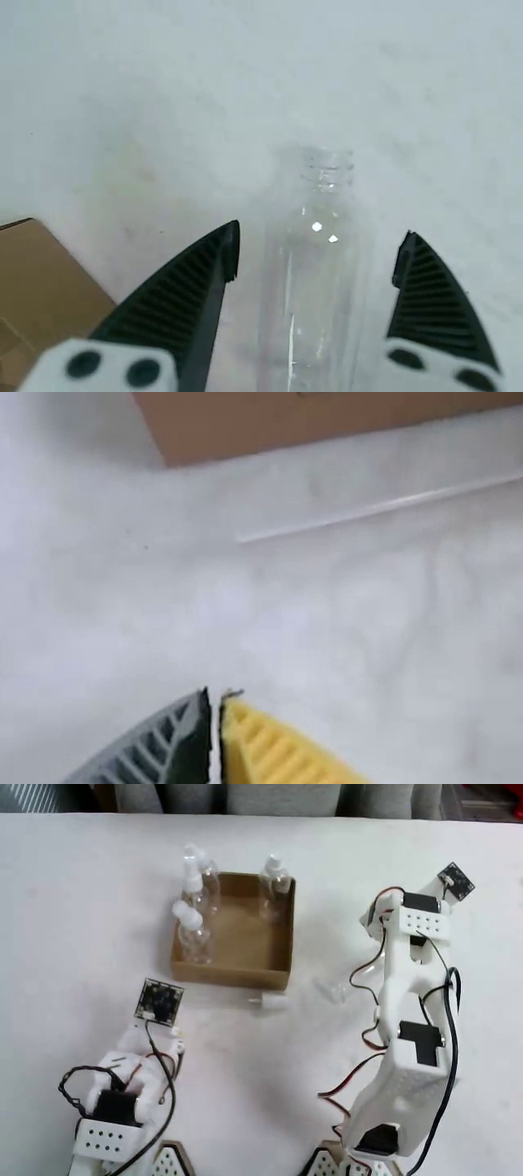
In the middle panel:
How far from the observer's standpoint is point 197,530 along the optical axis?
0.241 meters

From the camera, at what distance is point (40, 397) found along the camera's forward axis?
0.264 metres

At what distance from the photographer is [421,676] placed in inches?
8.64

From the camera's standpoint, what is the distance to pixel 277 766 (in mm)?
116

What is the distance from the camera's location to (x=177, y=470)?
0.813 ft

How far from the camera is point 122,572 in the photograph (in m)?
0.238
